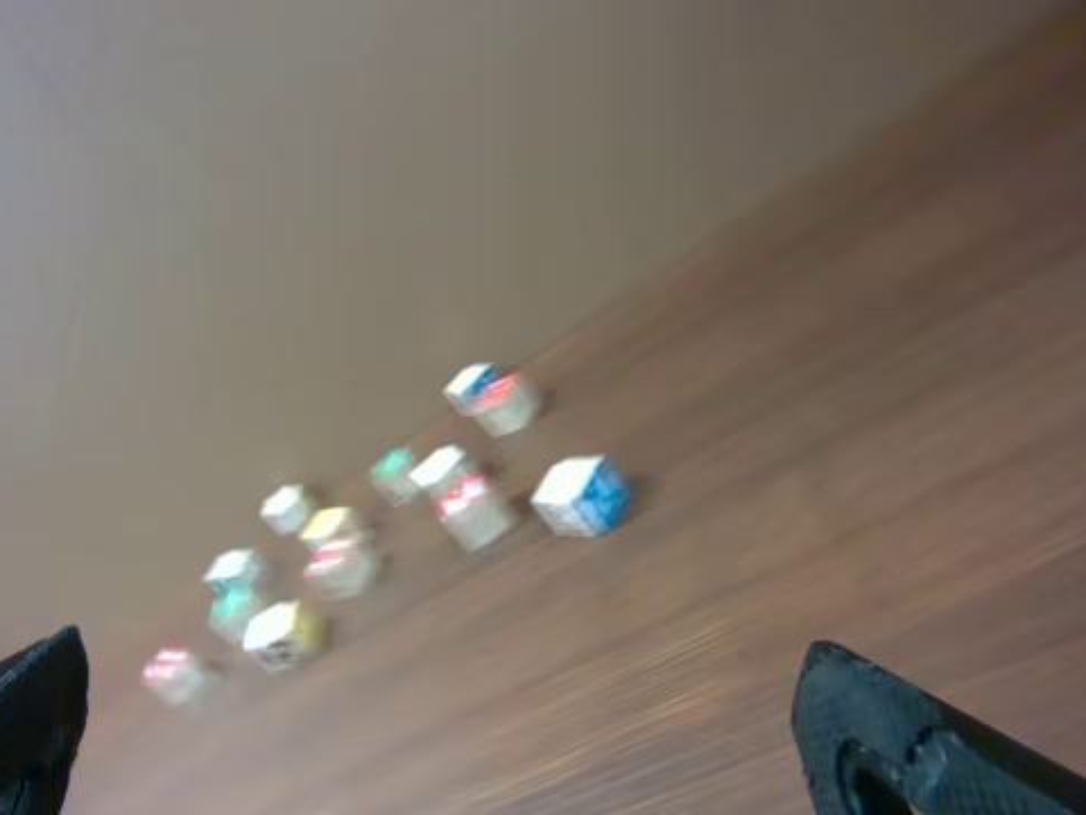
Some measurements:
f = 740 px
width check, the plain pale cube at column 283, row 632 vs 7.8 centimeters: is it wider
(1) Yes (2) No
2
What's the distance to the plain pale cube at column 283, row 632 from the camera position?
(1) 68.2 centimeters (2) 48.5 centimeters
2
